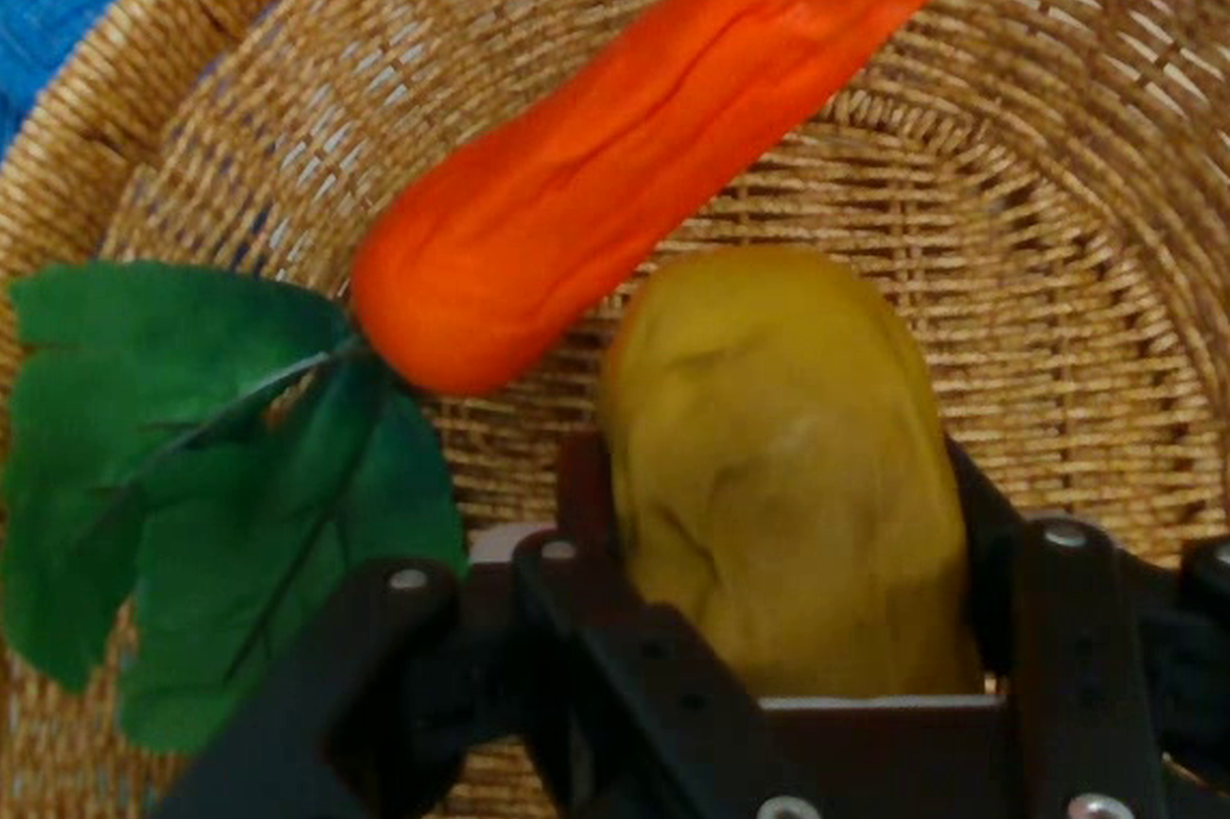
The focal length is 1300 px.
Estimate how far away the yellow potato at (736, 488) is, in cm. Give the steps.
Physical span ≈ 4.1 cm
Edge pixels: (615, 509), (944, 454)
Apparent span = √((944 − 615)² + (509 − 454)²) = 334 px
Depth = focal length × physical span ÷ apparent span = 1300 × 4.1 ÷ 334 = 16.0 cm
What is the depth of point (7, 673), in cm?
23.3
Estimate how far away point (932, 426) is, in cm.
16.5
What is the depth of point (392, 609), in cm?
13.5
